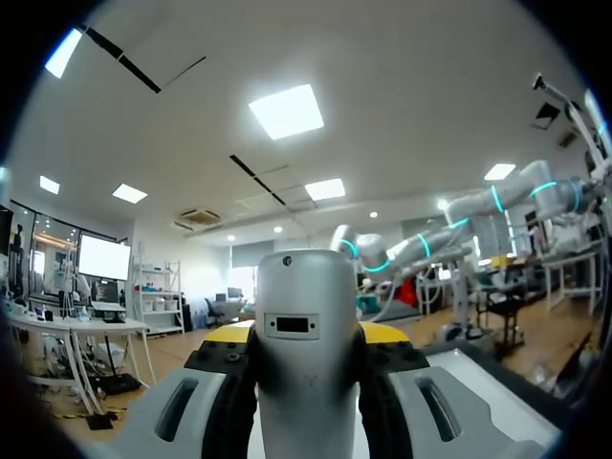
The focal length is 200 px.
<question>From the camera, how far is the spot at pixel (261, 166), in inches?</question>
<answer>102.2</answer>
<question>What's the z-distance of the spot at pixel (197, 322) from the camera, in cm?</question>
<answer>458.9</answer>
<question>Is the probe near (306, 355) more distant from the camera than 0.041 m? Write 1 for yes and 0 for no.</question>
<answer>1</answer>
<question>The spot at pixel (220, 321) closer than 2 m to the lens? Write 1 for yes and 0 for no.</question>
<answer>0</answer>
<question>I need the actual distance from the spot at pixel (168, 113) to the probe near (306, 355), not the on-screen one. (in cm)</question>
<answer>227.2</answer>
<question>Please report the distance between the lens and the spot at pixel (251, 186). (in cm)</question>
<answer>309.2</answer>
